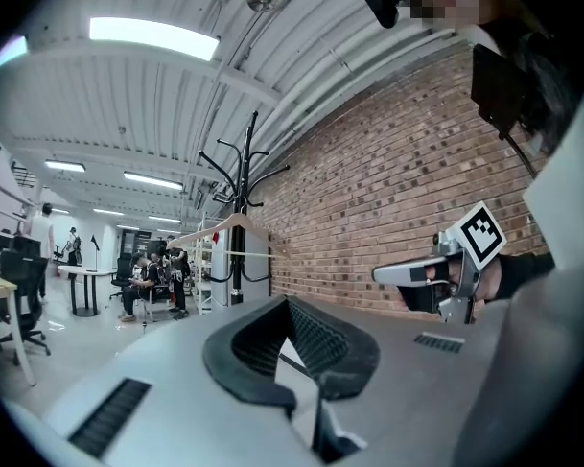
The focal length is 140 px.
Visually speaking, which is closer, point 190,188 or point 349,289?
point 349,289

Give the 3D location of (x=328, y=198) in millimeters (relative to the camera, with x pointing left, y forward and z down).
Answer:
(-320, 1227, -310)

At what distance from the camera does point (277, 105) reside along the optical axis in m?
1.27

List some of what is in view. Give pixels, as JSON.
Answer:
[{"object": "hanger", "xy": [234, 220]}]

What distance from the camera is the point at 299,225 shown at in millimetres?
1463

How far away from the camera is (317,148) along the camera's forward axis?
1382 millimetres

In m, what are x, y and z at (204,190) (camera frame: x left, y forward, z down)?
(2.115, 3.091, -1.045)

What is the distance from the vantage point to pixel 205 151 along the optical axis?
84.73 inches

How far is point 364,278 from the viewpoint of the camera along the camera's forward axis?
3.021ft

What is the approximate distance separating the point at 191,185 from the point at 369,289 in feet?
13.55

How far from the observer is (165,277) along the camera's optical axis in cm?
221.2

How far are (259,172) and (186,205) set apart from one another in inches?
115.38

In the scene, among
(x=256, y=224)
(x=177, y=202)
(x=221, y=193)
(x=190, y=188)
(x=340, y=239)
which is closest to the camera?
(x=340, y=239)

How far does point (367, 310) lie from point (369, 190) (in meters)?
0.84

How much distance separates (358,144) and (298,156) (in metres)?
0.76

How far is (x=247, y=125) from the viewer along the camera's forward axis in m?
1.74

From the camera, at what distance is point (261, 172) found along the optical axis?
234.4 centimetres

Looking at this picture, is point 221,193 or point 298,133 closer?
point 298,133
